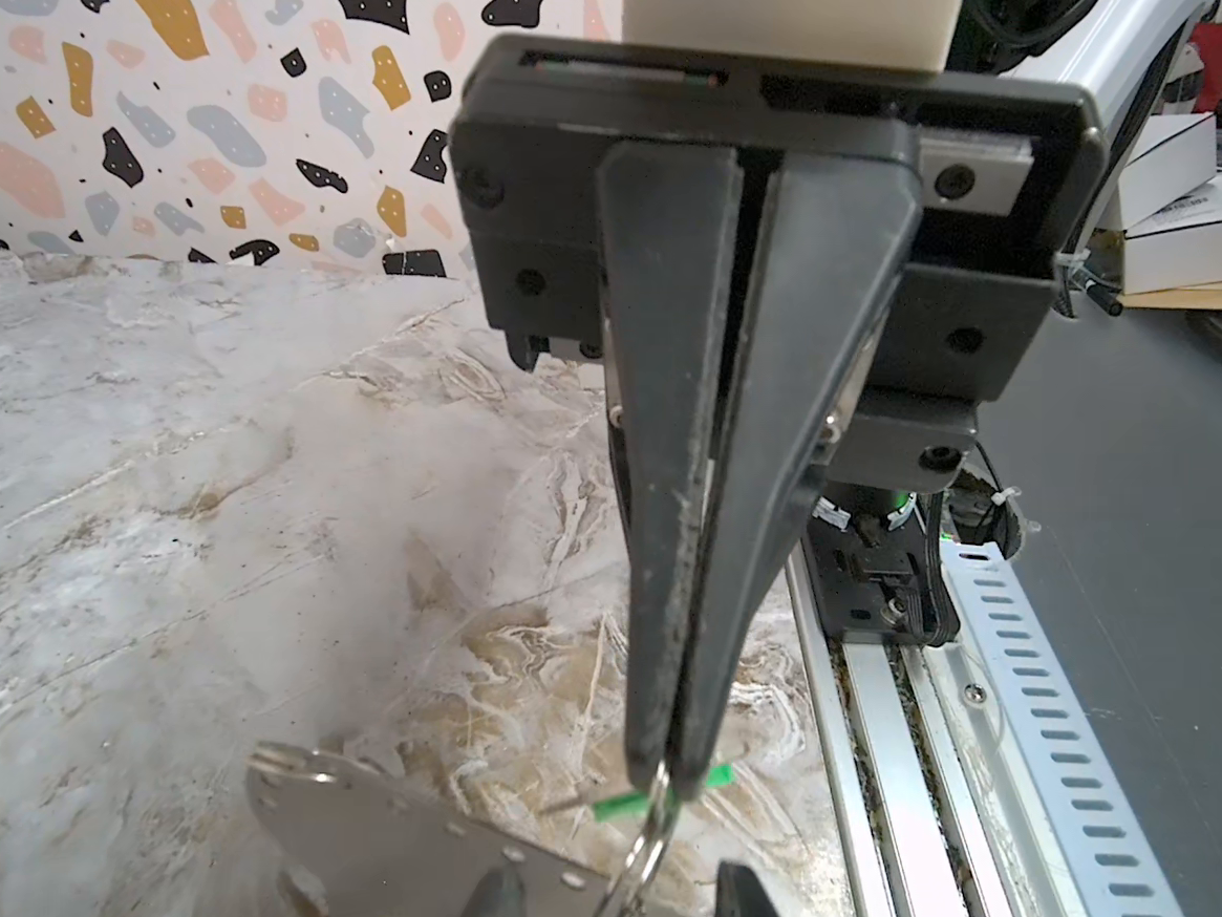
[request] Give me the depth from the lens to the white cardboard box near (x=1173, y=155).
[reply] 59.9 cm
